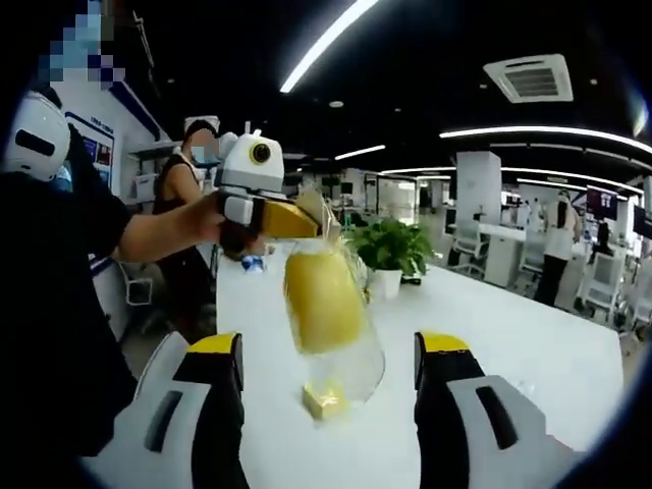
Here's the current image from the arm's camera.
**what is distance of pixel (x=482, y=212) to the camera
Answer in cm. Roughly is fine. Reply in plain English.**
The camera sees pixel (x=482, y=212) at a depth of 421 cm.

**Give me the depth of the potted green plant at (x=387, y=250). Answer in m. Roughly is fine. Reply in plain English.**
From where the picture was taken, the potted green plant at (x=387, y=250) is about 0.75 m away.

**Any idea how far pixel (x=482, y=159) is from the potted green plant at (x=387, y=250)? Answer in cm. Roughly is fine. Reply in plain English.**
The Euclidean distance from pixel (x=482, y=159) to the potted green plant at (x=387, y=250) measures 530 cm.

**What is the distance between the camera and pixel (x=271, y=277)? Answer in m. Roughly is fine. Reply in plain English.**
From where the picture was taken, pixel (x=271, y=277) is about 1.07 m away.

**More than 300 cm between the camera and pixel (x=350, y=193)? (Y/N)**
Y

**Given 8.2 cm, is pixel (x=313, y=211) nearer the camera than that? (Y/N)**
N

